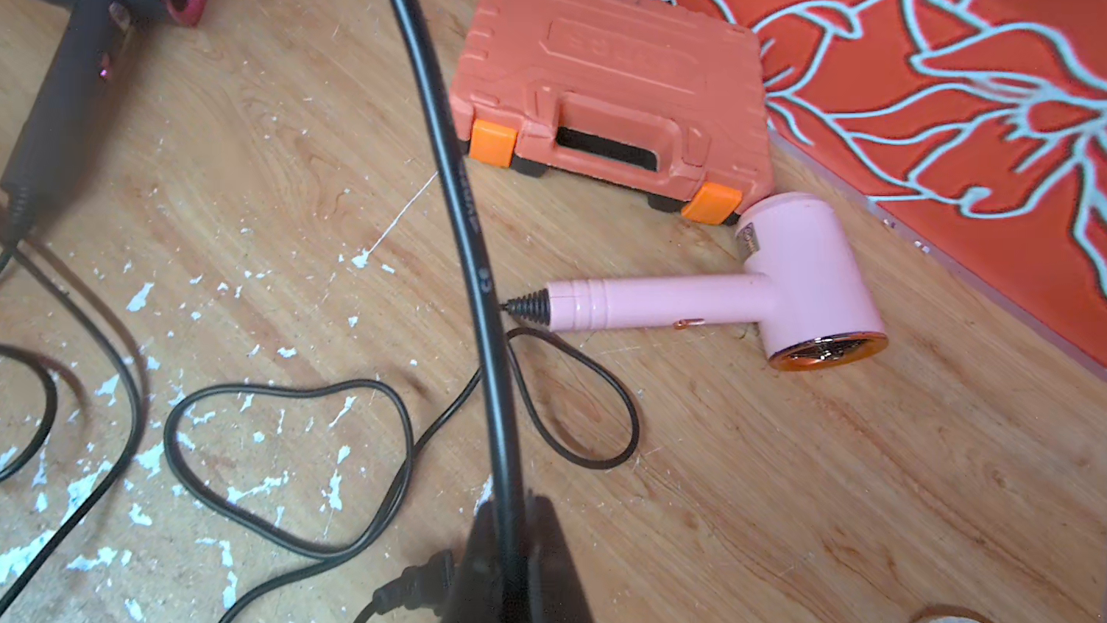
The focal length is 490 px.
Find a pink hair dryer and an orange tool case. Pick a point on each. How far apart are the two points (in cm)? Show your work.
Pink hair dryer: at (798, 290), depth ≈ 34.6 cm
Orange tool case: at (607, 85), depth ≈ 41.0 cm
Offset in the image plane ≈ 19.6 cm
Depth offset = 41.0 - 34.6 = 6.4 cm
Straight-line distance = sqrt(offset in the image plane^2 + depth offset^2) = sqrt(19.6^2 + 6.4^2) = 20.6 cm
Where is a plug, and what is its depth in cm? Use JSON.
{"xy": [421, 588], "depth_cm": 27.1}
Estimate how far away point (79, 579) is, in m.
0.258
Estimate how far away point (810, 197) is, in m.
0.372
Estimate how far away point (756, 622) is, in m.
0.302
